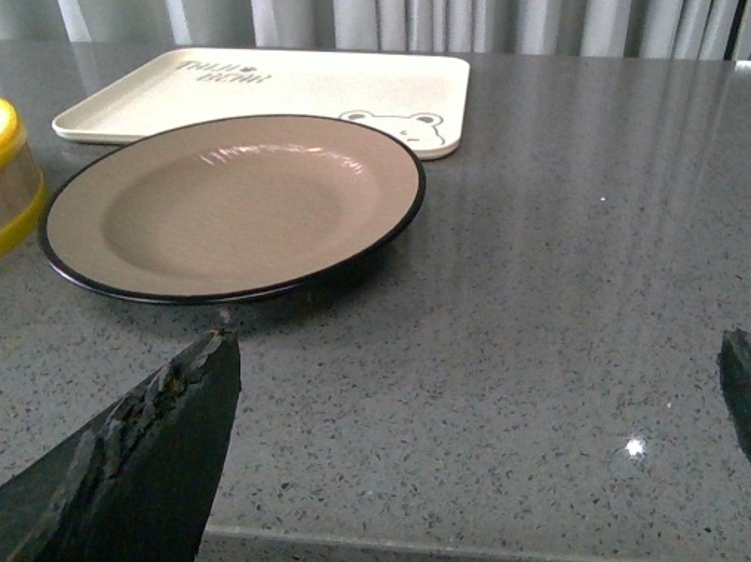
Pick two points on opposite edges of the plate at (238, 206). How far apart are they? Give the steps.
Physical size ≈ 21.5 cm
Edge pixels: (40, 225), (423, 193)
Size in pixels = √((423 - 40)² + (225 - 193)²) = 384 px
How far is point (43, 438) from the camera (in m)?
0.261
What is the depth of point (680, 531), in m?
0.224
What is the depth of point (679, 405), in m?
0.278
